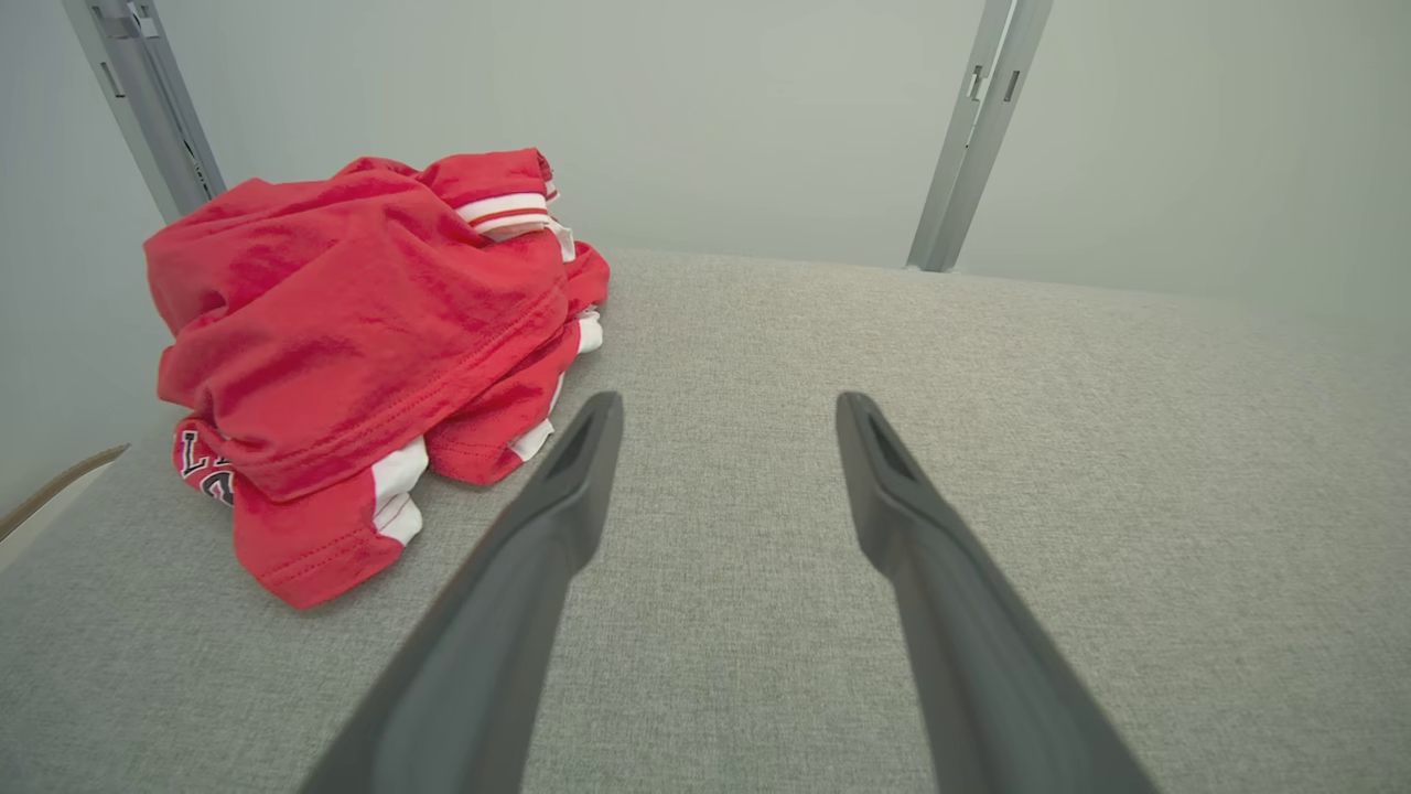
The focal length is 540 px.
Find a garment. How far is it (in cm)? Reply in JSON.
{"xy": [354, 341], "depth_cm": 21.2}
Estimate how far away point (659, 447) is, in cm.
27.1
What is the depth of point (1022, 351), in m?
0.363
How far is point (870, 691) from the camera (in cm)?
19.2
